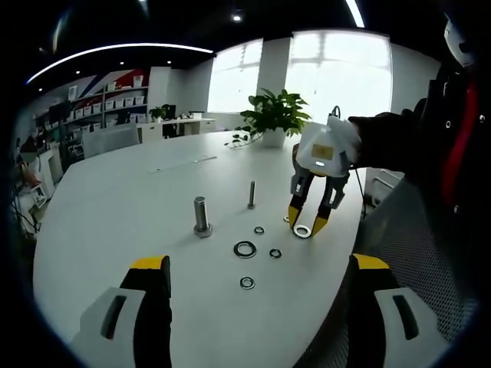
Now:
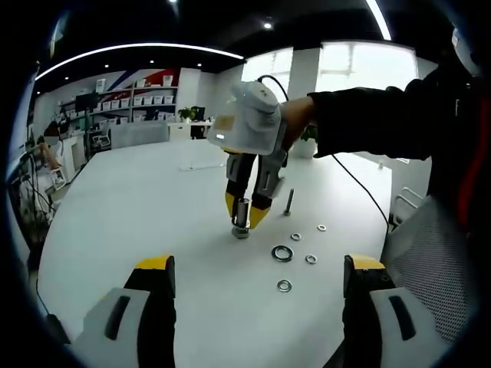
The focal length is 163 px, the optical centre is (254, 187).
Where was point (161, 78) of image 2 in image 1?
[131, 79]
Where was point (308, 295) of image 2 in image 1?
[273, 290]
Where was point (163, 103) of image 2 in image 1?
[135, 105]
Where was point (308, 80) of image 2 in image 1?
[279, 70]
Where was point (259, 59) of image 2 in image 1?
[229, 52]
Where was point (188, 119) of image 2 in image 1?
[159, 119]
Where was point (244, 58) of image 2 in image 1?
[214, 52]
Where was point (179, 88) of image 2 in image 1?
[149, 88]
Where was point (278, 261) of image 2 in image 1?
[241, 258]
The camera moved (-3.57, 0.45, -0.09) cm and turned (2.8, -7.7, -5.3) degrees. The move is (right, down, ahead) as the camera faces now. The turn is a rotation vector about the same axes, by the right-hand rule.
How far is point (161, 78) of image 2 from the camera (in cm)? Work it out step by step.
In image 1: (131, 79)
Lens distortion: too large to triangulate
Estimated depth ~ 325.2 cm
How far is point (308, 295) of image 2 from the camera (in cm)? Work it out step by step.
In image 1: (273, 290)
Lens distortion: too large to triangulate
Estimated depth ~ 16.8 cm
